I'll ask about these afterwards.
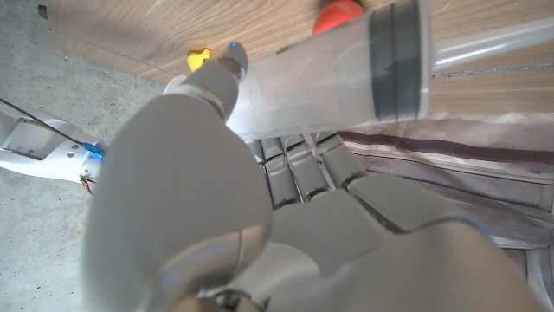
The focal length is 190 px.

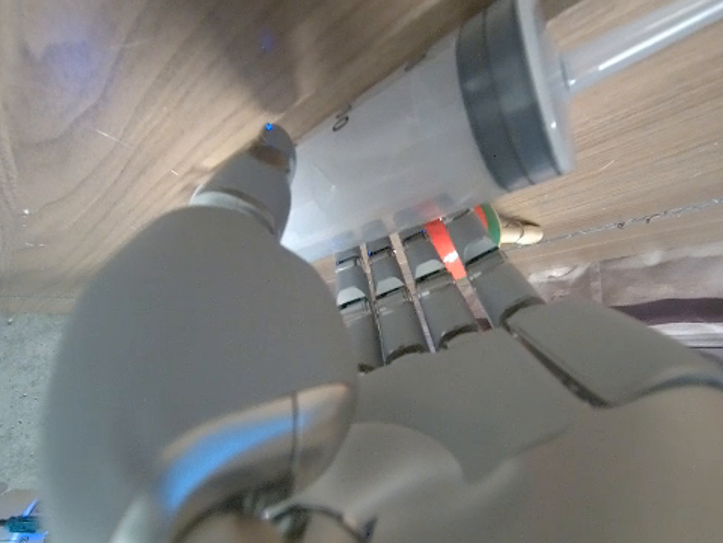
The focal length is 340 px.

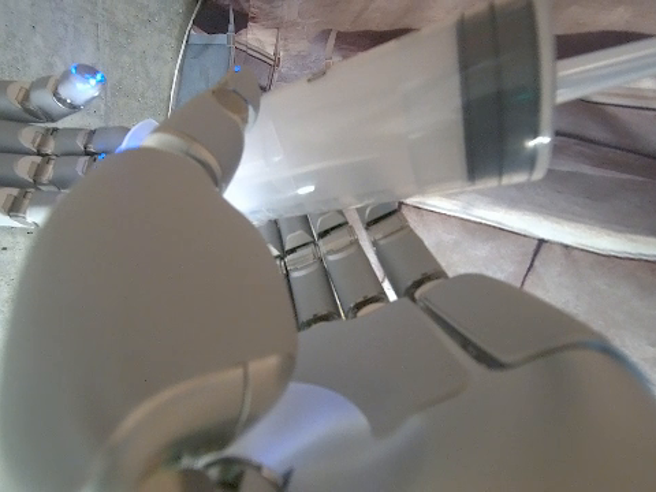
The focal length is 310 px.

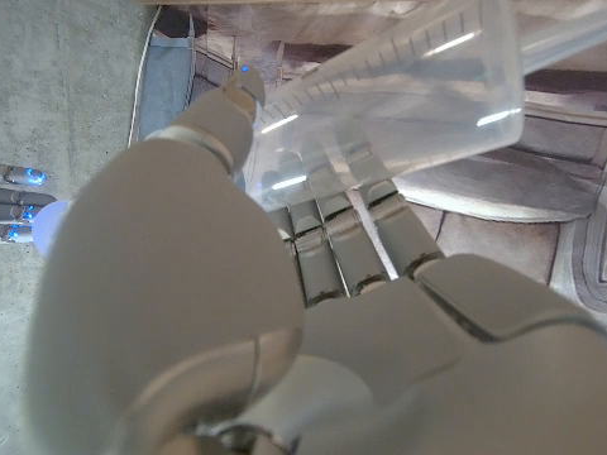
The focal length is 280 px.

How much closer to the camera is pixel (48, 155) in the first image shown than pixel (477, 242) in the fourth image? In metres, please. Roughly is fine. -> 0.19 m
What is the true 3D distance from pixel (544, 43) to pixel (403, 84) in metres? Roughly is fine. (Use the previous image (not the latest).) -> 0.03 m
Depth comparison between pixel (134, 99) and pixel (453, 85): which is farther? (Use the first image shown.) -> pixel (134, 99)
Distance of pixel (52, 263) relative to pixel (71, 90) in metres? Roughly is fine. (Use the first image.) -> 0.54 m
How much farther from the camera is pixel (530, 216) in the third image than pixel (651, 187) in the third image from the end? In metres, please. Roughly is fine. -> 0.18 m
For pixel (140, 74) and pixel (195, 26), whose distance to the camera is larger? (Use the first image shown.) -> pixel (140, 74)
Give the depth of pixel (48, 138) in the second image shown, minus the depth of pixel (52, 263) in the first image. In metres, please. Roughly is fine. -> -0.50 m
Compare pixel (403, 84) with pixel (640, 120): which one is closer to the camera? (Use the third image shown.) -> pixel (403, 84)
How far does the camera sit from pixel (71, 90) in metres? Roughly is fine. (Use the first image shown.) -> 0.62 m
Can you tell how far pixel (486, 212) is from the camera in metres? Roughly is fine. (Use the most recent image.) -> 0.46 m
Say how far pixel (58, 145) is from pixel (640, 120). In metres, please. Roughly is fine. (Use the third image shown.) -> 0.58 m
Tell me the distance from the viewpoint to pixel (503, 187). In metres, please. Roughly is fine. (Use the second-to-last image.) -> 0.44 m
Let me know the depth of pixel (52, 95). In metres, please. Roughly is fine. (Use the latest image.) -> 0.71 m
